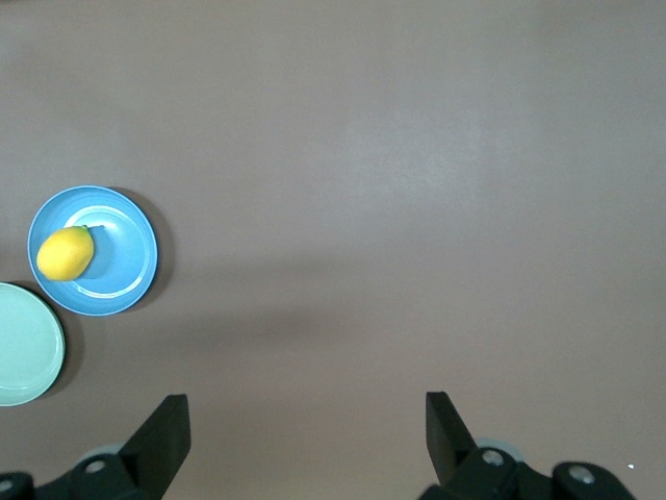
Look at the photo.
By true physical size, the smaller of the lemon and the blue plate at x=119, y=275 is the lemon.
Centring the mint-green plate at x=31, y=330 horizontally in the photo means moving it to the right.
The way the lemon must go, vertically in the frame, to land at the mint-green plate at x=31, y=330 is down.
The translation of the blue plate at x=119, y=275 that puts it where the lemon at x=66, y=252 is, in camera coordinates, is 5.0 centimeters to the left, 3.6 centimeters up and 5.1 centimeters back.
